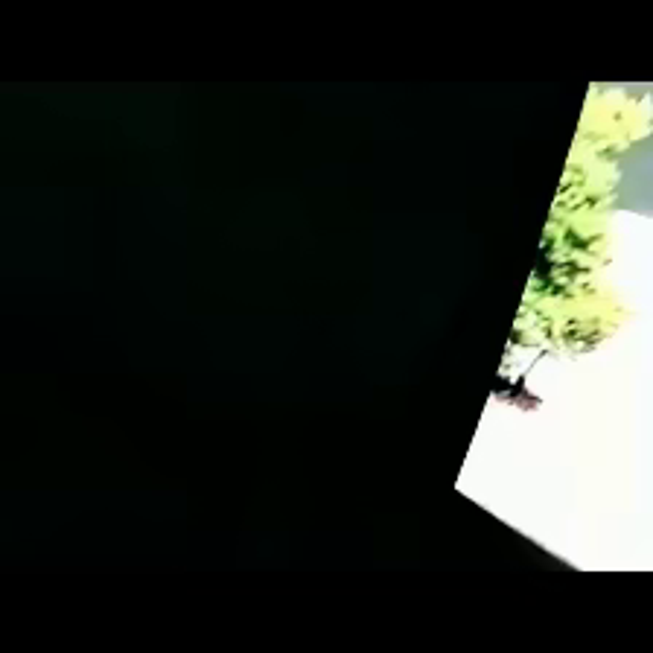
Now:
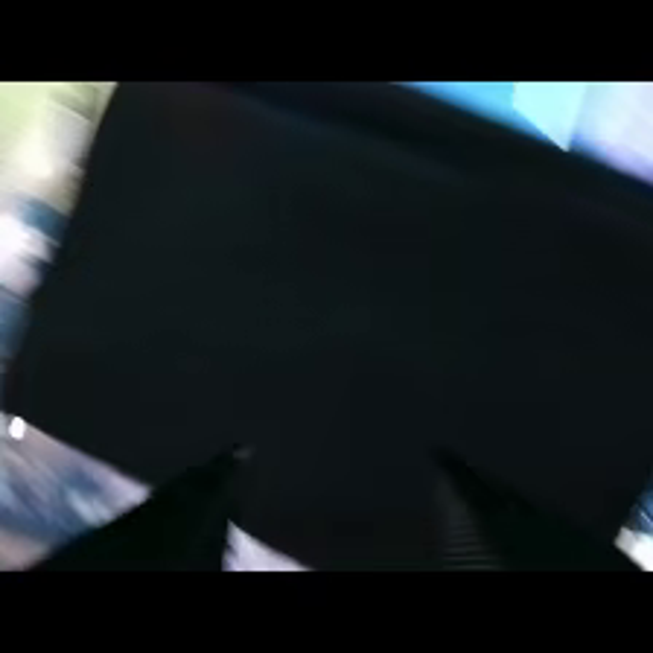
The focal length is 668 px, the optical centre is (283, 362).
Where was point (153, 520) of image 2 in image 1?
on the gripper
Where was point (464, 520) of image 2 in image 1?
on the gripper
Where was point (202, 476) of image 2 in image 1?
on the gripper
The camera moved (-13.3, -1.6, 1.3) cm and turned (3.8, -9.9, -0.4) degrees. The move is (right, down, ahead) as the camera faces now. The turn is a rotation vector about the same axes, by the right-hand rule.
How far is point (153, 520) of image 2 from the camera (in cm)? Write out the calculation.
In image 1: it moves with the camera, so can't triangulate
Estimated depth ≈ 12.2 cm
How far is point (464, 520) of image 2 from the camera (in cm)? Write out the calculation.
In image 1: it moves with the camera, so can't triangulate
Estimated depth ≈ 14.3 cm
